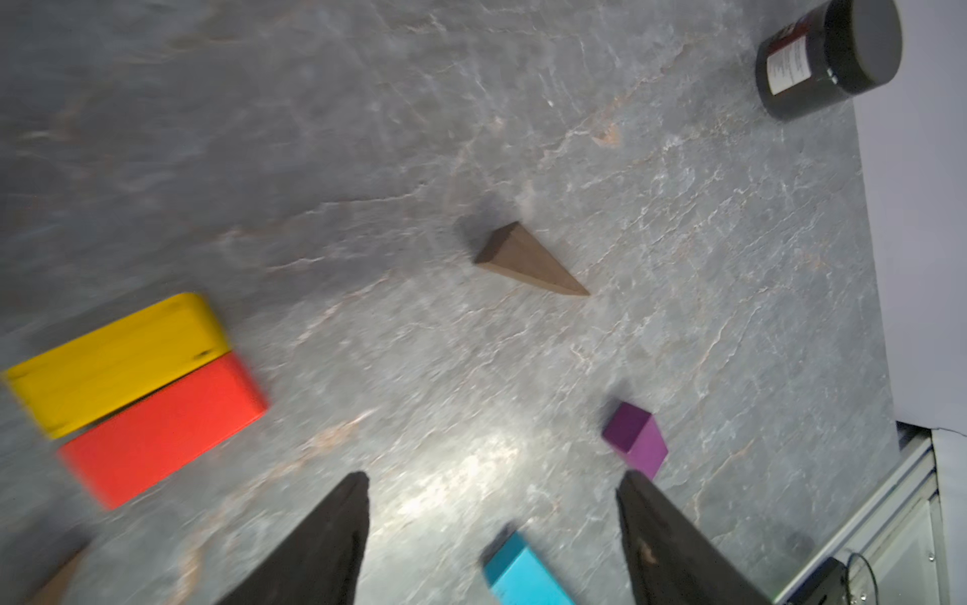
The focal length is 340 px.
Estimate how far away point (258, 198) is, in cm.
16.0
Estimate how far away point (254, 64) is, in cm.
15.8
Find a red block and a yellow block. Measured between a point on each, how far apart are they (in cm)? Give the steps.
Red block: pixel (142, 444), depth ~ 13.6 cm
Yellow block: pixel (88, 376), depth ~ 13.0 cm
Gap across the image ~ 3.1 cm
Depth gap = 13.6 - 13.0 = 0.6 cm
Straight-line distance = sqrt(gap across the image**2 + depth gap**2) = sqrt(3.1**2 + 0.6**2) = 3.2 cm
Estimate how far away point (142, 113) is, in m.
0.144
